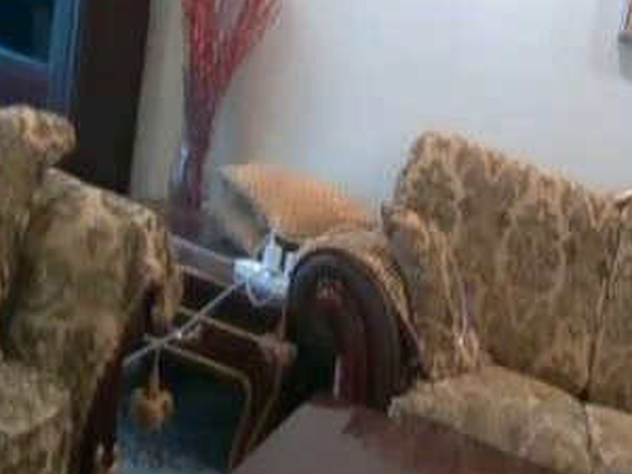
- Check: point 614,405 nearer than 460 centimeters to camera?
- Yes.
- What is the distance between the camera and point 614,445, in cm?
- 167.6 centimeters.
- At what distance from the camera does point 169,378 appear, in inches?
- 80.4 inches.
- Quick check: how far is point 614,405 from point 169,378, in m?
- 1.371 meters.
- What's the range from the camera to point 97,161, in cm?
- 277.7 centimeters.
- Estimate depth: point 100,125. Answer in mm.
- 2759 millimeters.
